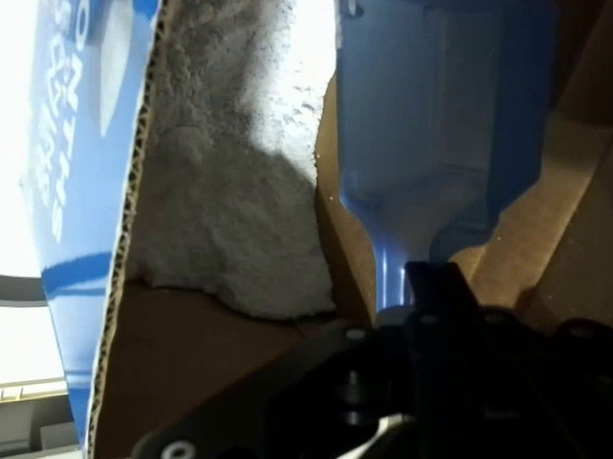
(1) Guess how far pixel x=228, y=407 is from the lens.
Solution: I'd say 9.6 cm.
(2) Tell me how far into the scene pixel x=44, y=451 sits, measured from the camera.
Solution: The camera is 50.4 cm from pixel x=44, y=451.
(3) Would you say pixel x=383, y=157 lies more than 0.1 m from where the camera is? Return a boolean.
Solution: True
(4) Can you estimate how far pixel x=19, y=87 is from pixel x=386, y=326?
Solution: I get 30.5 cm.
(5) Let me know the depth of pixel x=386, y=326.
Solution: I'd say 13.2 cm.
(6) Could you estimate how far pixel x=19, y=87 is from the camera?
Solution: It's about 33.7 cm away.
